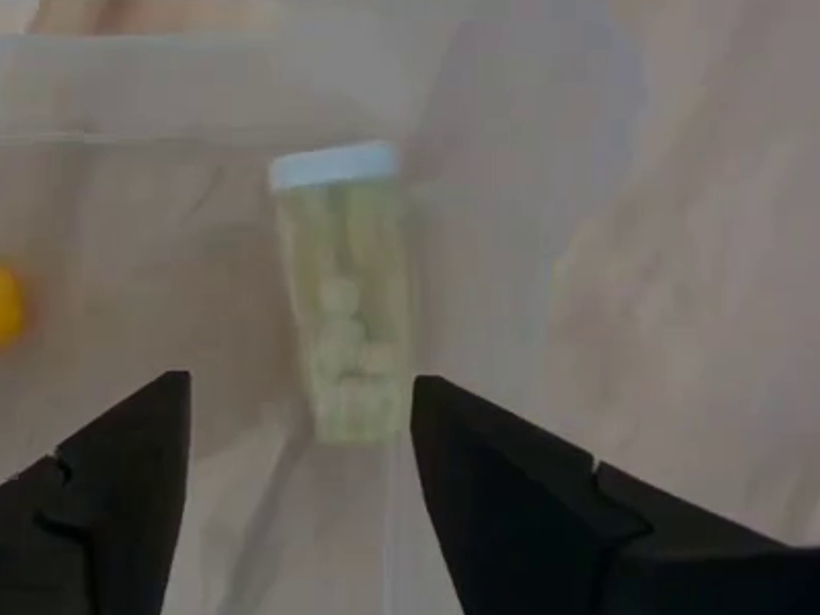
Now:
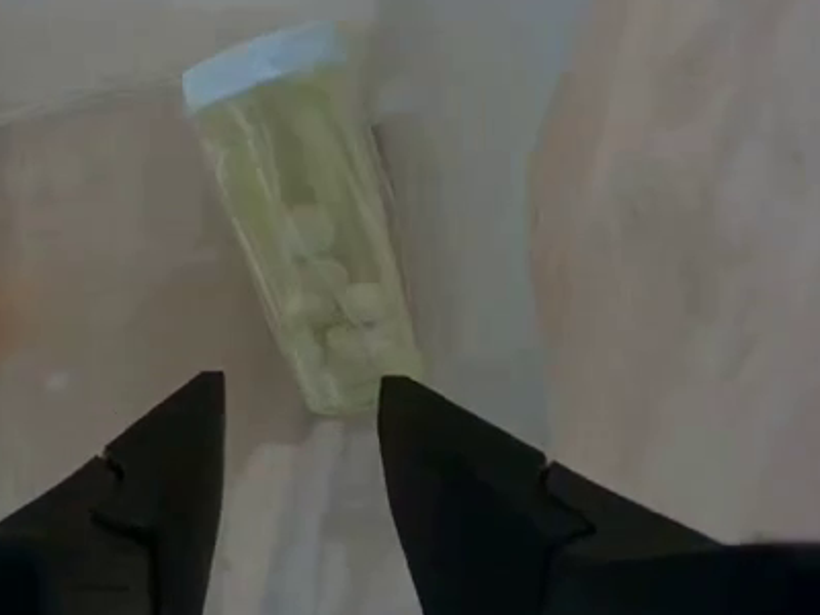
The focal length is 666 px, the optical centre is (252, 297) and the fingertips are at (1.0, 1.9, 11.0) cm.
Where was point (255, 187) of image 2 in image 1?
[312, 258]
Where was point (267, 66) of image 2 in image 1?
[339, 170]
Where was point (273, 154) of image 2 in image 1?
[330, 236]
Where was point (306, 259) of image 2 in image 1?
[340, 318]
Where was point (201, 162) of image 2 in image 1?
[270, 222]
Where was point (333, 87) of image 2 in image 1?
[386, 194]
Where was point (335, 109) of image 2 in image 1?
[385, 212]
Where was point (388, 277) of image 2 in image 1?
[402, 339]
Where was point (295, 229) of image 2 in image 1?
[336, 294]
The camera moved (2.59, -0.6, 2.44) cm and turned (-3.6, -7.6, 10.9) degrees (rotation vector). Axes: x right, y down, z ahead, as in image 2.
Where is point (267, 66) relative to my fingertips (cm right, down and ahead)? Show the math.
Match in image 1: (339, 170)
Lens distortion: small
Corrected for the turn = (339, 170) rotated by (3.6, 7.6, -10.9) degrees = (401, 99)
Shift in x = 401 − 267 = 134 px
Pixels from centre = 401 − 252 = 149 px
Depth = (focal length × move right − pixels from centre × move ahead) / shift = (666 × 2.59 − 149 × 2.44) / 134 = (1724.94 − 363.56) / 134 = 1361.38 / 134 = 10.2 cm
Right of the camera = (x − centre x) × depth / focal length = (267 − 252) × 10.2 / 666 = 0.2 cm
Down from the camera = (y − centre y) × depth / focal length = (66 − 297) × 10.2 / 666 = -3.5 cm
Offset = (right, down, depth) − fingertips = (0.2, -3.5, 10.2) − (1.0, 1.9, 11.0) = (-0.8, -5.4, -0.8) cm
Is that point where the fingertips would close? no
